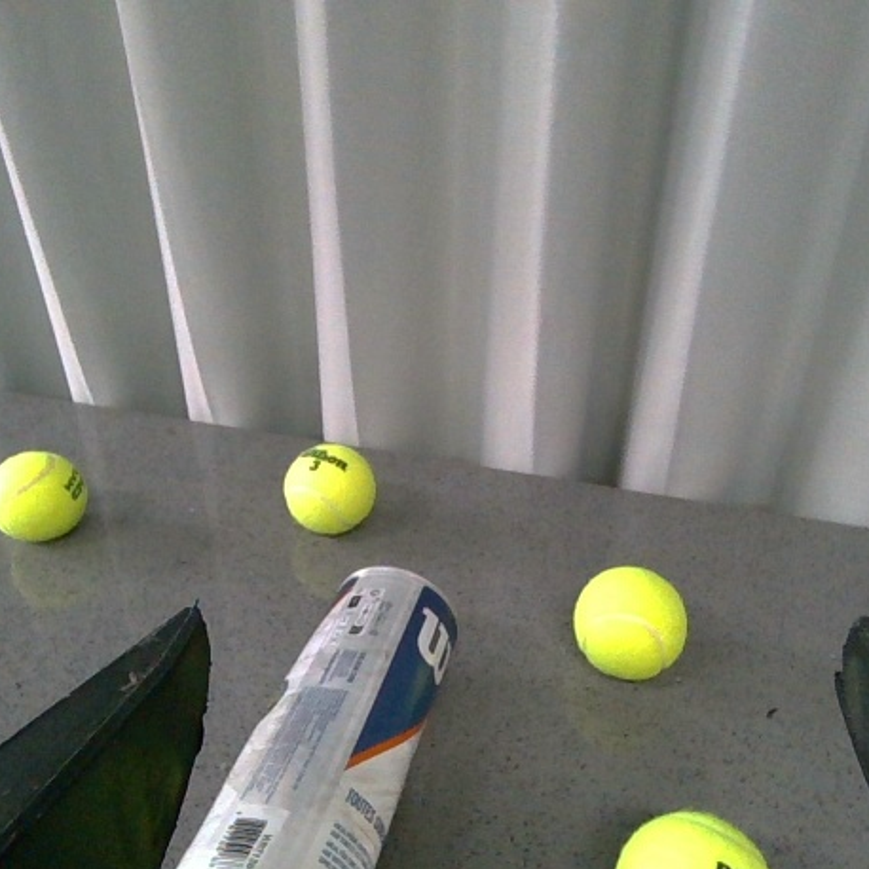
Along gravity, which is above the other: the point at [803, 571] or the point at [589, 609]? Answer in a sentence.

It's the point at [589, 609].

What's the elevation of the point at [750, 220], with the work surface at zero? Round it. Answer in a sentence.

It's 23 cm up.

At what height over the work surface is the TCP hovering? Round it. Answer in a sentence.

I'd estimate 28 cm.

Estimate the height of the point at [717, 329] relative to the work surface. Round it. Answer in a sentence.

It's 15 cm up.

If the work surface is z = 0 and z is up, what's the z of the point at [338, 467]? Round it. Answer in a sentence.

Its height is 6 cm.

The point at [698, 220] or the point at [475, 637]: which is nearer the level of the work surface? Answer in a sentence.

The point at [475, 637] is lower.

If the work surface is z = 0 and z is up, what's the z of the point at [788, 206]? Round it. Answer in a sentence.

It's 24 cm up.

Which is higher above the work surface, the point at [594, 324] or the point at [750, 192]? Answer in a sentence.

It's the point at [750, 192].

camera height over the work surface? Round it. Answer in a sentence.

It's 35 cm up.

